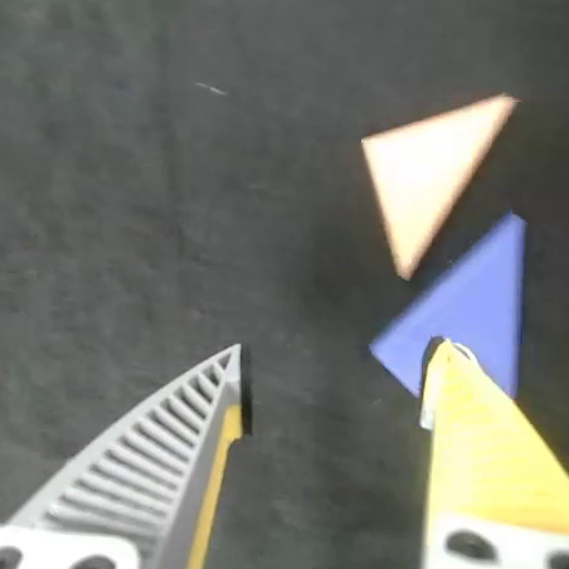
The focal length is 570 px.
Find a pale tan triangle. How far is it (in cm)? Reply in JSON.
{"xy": [429, 170], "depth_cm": 13.6}
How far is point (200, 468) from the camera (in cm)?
9.5
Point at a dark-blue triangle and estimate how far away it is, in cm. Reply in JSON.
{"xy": [467, 302], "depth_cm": 13.9}
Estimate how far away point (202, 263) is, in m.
0.147
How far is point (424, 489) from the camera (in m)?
0.147
